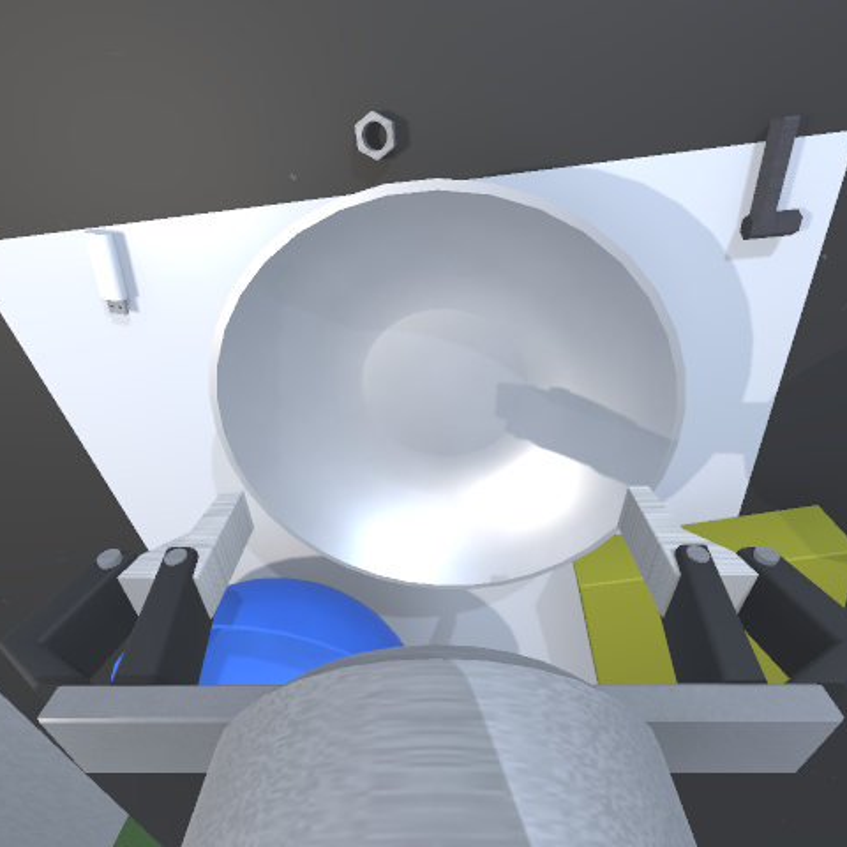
1. Need the left-right offset of the hex key wrt the fingertips.
0.116 m right
2. Please estimate how far the hex key lies ahead of the gripper tips along its pointing axis.
around 0.081 m
3. sideways move needed to align with the nut?
0.025 m left
4. In the photo, does the plug appear to the left of the hand?
yep
5. Relative to my gripper, is the point at x=512, y=334 on the left or the right?
right
